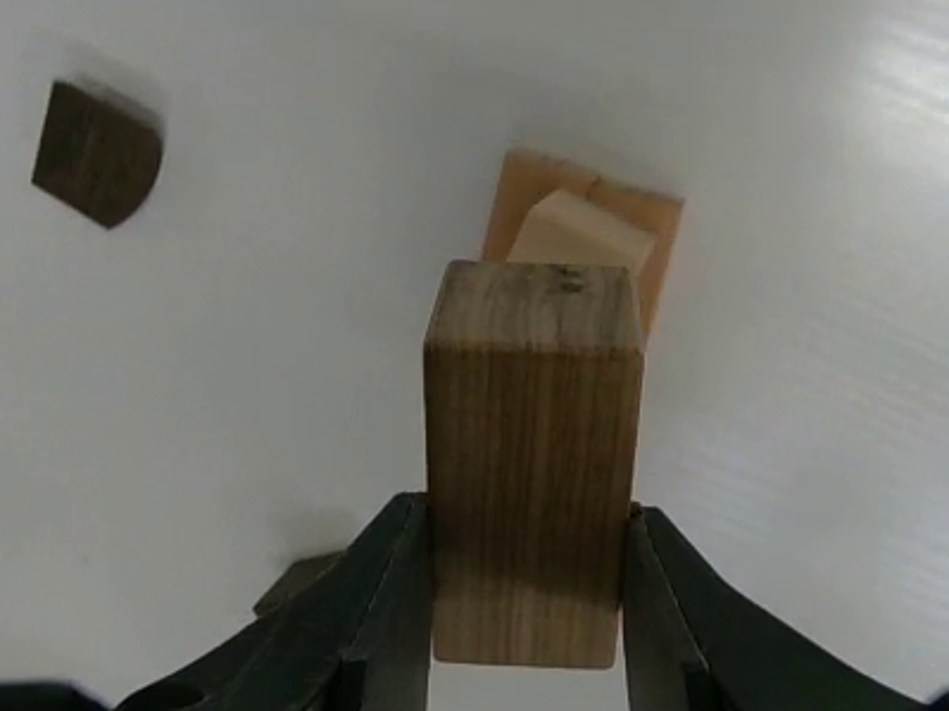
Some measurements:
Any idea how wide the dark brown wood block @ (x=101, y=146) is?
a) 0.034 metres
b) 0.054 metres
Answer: a)
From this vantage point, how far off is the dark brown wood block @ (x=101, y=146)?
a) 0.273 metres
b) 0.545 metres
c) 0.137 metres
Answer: a)
